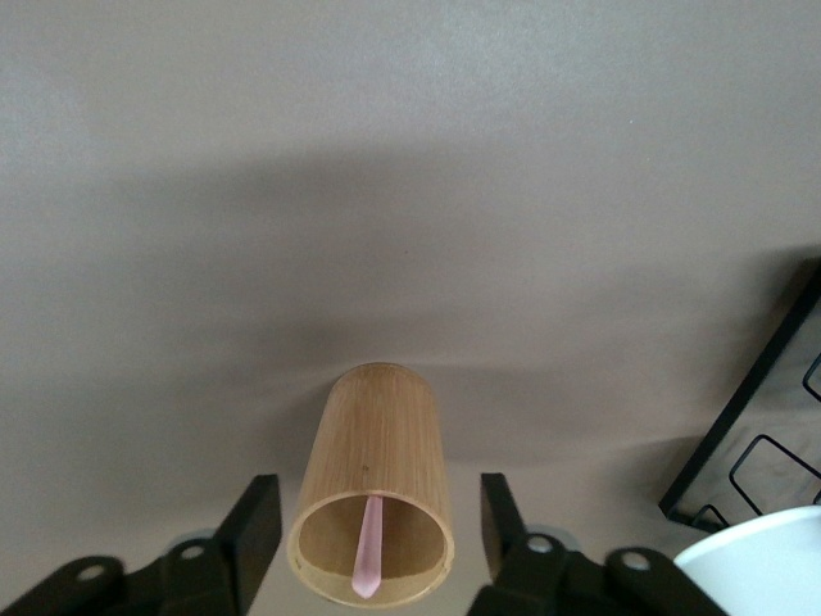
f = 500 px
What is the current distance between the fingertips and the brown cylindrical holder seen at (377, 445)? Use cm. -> about 9.6 centimeters
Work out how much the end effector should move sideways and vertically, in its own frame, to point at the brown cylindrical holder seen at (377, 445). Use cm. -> left by 0.7 centimeters, then down by 2.2 centimeters
